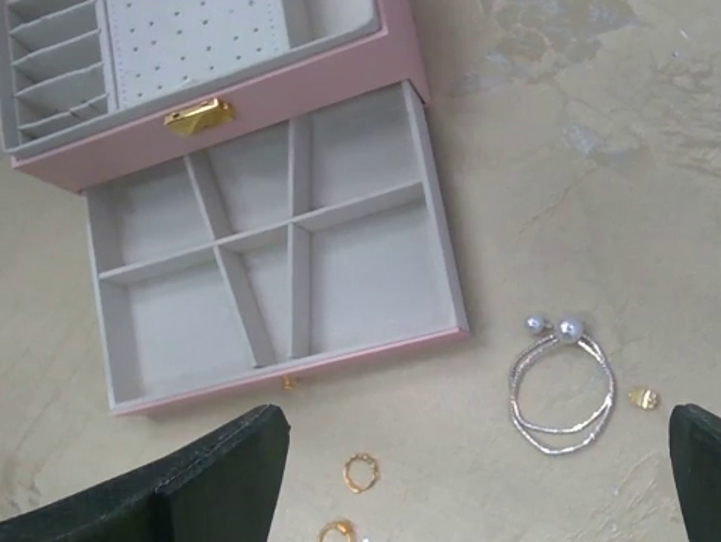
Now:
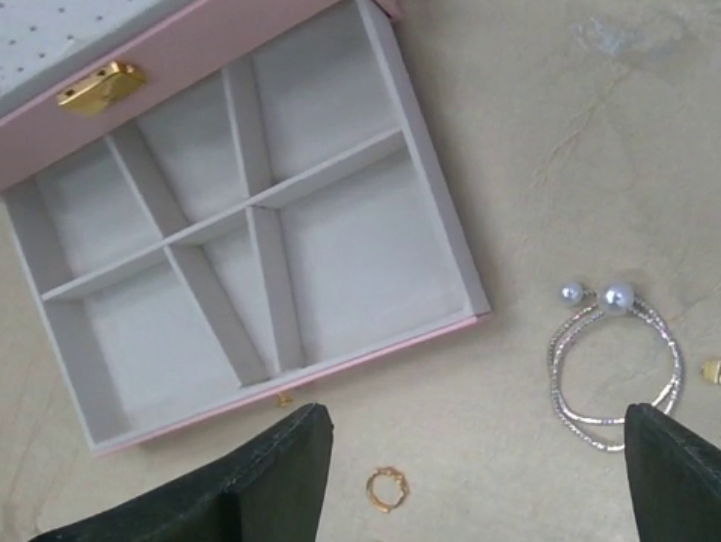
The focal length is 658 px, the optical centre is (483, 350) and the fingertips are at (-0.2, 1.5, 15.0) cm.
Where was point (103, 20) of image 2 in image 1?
[214, 69]
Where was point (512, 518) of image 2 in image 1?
[463, 507]
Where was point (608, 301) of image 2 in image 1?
[563, 331]
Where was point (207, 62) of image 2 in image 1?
[282, 112]
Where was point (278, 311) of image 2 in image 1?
[297, 309]
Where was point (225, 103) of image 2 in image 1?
[287, 144]
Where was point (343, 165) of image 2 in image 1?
[371, 202]
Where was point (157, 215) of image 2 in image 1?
[213, 222]
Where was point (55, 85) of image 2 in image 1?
[165, 109]
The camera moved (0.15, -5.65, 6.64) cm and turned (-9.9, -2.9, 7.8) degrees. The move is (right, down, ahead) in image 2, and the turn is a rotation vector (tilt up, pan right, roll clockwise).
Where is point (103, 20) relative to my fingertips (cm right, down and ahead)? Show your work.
Same point in image 1: (214, 69)
Lens distortion: small
Without the rotation = (214, 69) rotated by (9.9, 2.9, -7.8) degrees = (184, -28)
Shift in x = 184 - 103 = 81 px
Pixels from centre = 184 - 483 = -299 px
Depth = (focal length * move right - pixels from centre * move ahead) / shift = (658 * 0.15 - (-299) * 6.64) / 81 = (98.7 - (-1985.36)) / 81 = 2084.06 / 81 = 25.7 cm
Right of the camera ~ -15.0 cm
Down from the camera ~ -13.1 cm
Offset = (right, down, depth) - fingertips = (-15.0, -13.1, 25.7) - (-0.2, 1.5, 15.0) = (-14.8, -14.6, 10.7) cm
Between the fingers? no
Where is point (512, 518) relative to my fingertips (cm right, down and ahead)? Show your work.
Same point in image 1: (463, 507)
Lens distortion: small
Without the rotation = (463, 507) rotated by (9.9, 2.9, -7.8) degrees = (510, 390)
Shift in y = 390 - 518 = -128 px
Pixels from centre = 390 - 350 = 40 px
Depth = (focal length * move down - pixels from centre * move ahead) / shift = (658 * (-5.65) - 40 * 6.64) / (-128) = (-3717.7 - 265.6) / (-128) = -3983.3 / (-128) = 31.1 cm
Right of the camera = (x - centre x) * depth / focal length = (512 - 483) * 31.1 / 658 = 1.4 cm
Down from the camera = (y - centre y) * depth / focal length = (518 - 350) * 31.1 / 658 = 7.9 cm
Offset = (right, down, depth) - fingertips = (1.4, 7.9, 31.1) - (-0.2, 1.5, 15.0) = (1.6, 6.4, 16.1) cm
Between the fingers? no
